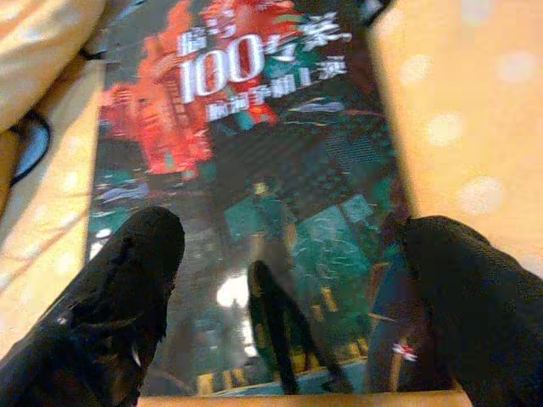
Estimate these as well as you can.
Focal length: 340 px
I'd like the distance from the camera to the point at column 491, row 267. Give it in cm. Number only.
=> 6.7
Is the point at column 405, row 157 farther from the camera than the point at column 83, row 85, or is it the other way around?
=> point at column 83, row 85
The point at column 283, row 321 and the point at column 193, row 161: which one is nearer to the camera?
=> point at column 283, row 321
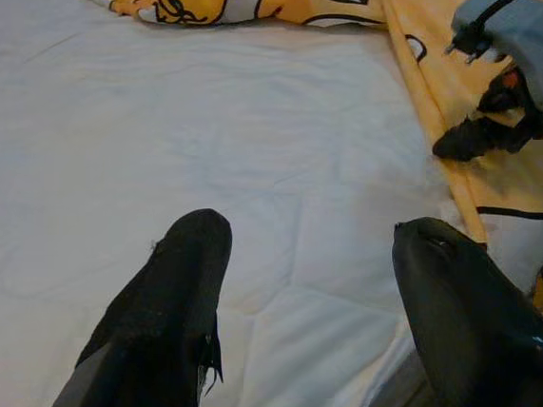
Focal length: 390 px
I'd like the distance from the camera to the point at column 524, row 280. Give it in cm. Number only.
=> 31.2
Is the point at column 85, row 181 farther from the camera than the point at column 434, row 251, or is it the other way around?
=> point at column 85, row 181
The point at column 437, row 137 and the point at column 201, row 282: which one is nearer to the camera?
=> point at column 201, row 282
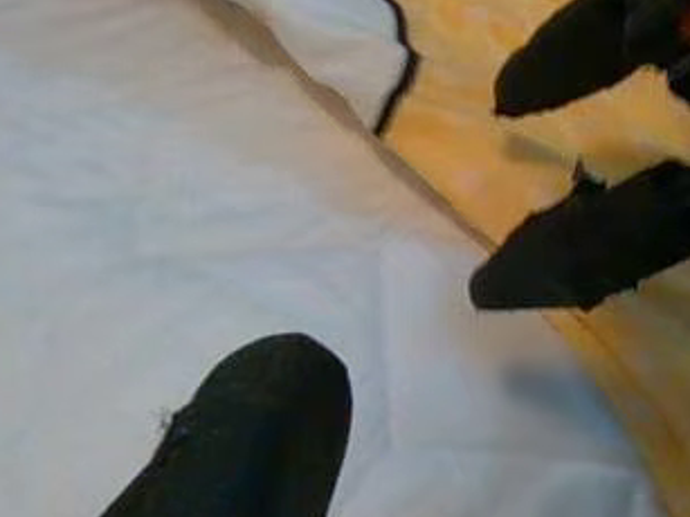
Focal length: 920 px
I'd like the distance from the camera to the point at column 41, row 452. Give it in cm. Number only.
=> 28.2
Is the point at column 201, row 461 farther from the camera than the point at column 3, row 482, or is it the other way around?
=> point at column 3, row 482
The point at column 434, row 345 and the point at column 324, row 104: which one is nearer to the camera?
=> point at column 434, row 345
